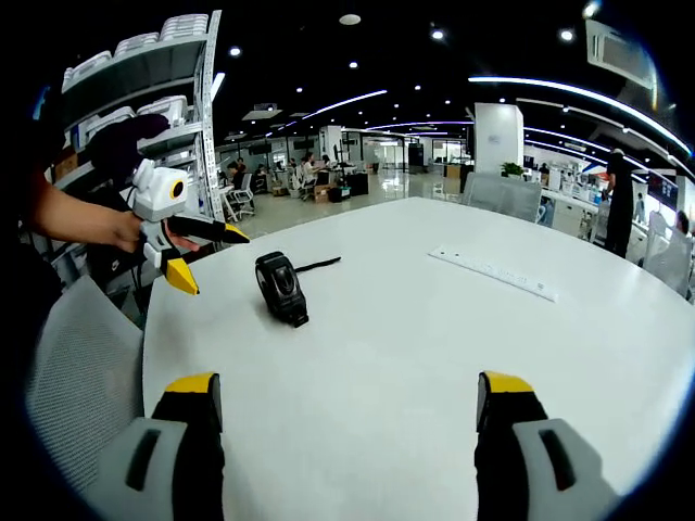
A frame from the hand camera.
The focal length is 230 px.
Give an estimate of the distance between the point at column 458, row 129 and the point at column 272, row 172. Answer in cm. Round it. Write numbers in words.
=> Five hundred forty-six centimetres.
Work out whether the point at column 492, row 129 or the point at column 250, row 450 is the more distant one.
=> The point at column 492, row 129.
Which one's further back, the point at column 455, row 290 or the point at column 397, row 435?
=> The point at column 455, row 290.
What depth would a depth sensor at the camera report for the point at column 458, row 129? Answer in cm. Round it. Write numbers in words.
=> Five hundred sixteen centimetres.
